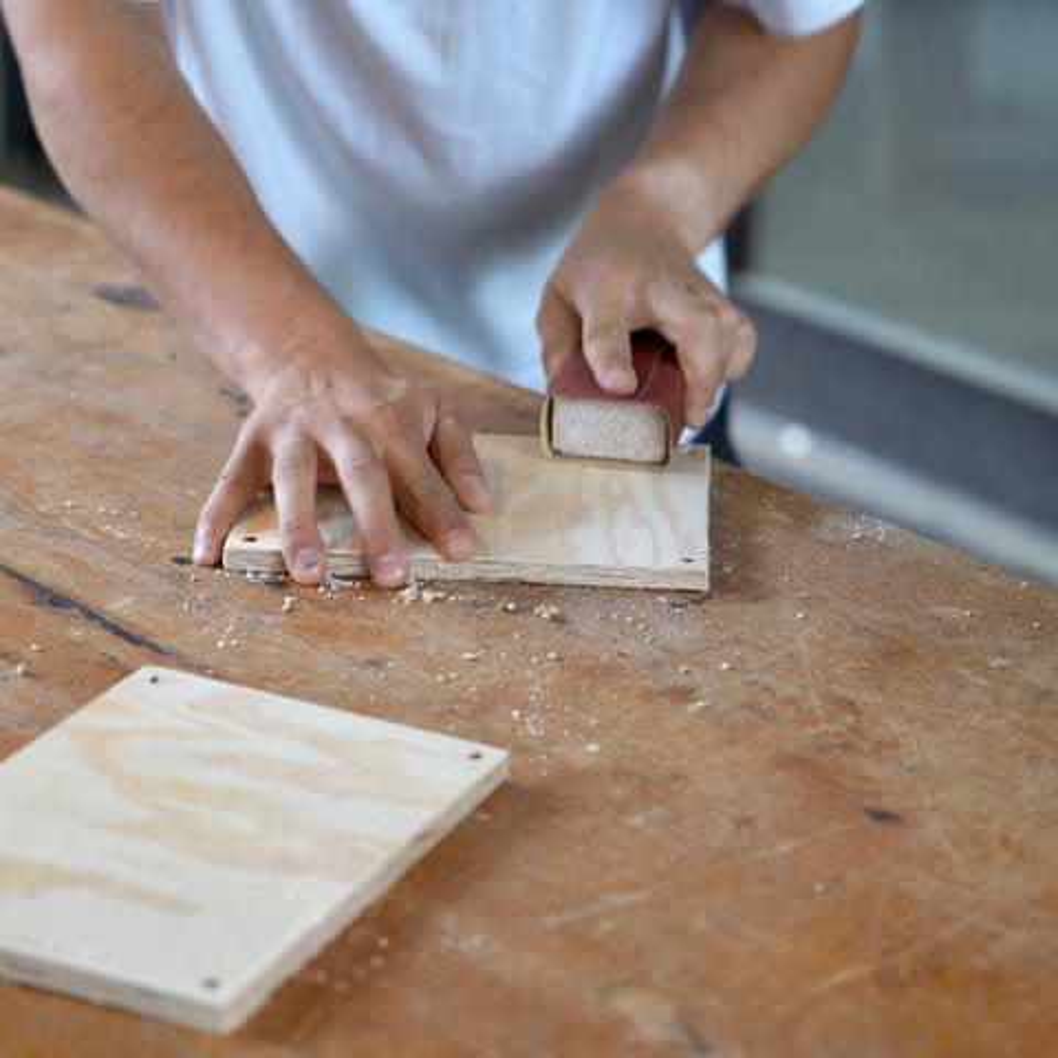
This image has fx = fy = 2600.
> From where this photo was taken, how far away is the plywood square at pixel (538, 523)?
4.2 feet
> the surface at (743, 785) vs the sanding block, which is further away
The sanding block
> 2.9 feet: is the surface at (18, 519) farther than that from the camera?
Yes
